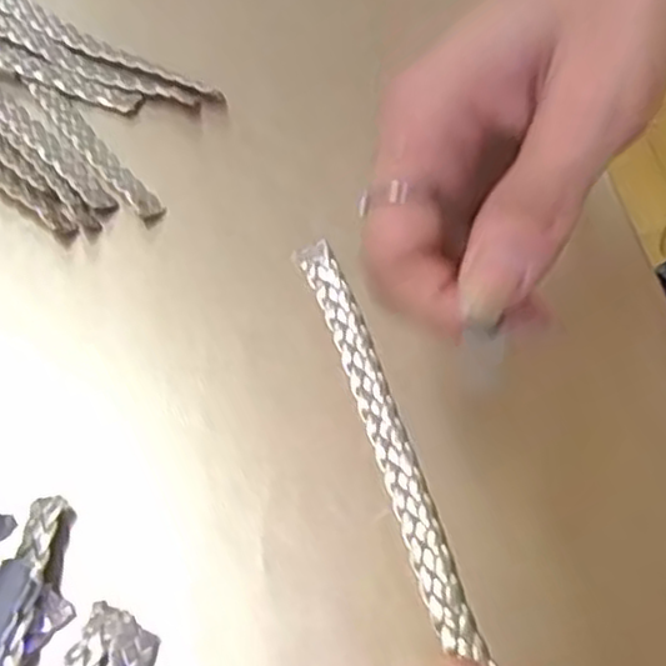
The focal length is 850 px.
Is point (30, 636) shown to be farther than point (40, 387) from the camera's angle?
No

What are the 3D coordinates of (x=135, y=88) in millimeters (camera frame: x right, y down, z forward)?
(-83, -102, 358)

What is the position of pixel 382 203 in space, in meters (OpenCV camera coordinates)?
(0.012, -0.032, 0.220)

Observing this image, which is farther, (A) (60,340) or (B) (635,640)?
(A) (60,340)

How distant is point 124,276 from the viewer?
319 millimetres

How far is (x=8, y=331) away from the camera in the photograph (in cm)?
30.2

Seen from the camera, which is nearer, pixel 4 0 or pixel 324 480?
pixel 324 480

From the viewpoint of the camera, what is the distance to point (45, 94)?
353mm

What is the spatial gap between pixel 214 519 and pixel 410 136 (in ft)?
0.448

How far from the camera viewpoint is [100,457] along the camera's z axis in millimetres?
282

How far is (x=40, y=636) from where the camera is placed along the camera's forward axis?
0.810ft

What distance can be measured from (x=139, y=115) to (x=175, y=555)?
18.7cm

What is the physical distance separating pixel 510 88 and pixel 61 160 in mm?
193

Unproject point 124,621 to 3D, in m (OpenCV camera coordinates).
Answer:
(-0.064, 0.089, 0.251)

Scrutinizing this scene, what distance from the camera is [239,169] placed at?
0.343 meters

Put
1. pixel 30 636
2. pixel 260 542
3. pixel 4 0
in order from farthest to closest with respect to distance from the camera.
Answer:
1. pixel 4 0
2. pixel 260 542
3. pixel 30 636

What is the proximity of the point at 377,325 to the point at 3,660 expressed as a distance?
0.166 m

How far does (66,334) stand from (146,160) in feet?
0.272

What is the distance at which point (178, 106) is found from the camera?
35.5 cm

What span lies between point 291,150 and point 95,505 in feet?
0.528

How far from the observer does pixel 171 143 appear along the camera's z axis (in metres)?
0.348

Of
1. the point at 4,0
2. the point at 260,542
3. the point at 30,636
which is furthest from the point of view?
the point at 4,0

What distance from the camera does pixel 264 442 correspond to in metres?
0.287
